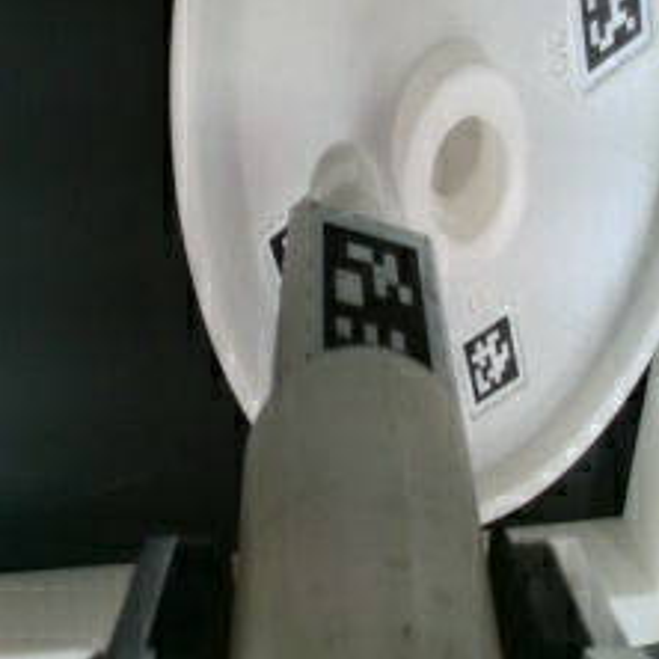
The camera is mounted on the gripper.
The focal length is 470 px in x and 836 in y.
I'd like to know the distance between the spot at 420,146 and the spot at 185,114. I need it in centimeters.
8.2 cm.
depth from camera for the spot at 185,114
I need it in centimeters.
16.7 cm.
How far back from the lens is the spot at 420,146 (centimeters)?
15.6 cm.
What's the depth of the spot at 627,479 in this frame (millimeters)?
233 mm.
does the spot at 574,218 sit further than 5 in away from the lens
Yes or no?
Yes.
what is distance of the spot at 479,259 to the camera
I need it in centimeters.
16.7 cm.
